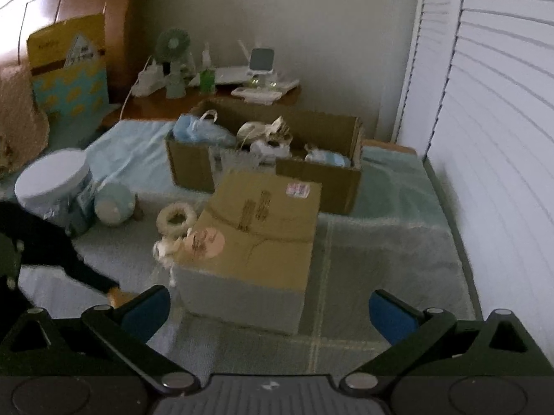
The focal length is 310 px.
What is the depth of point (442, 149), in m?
0.45
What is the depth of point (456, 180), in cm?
37.9
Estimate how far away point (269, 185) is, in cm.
28.7
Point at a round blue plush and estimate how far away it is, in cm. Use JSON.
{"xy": [115, 202], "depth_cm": 30.3}
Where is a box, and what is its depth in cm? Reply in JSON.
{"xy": [242, 262], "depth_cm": 21.5}
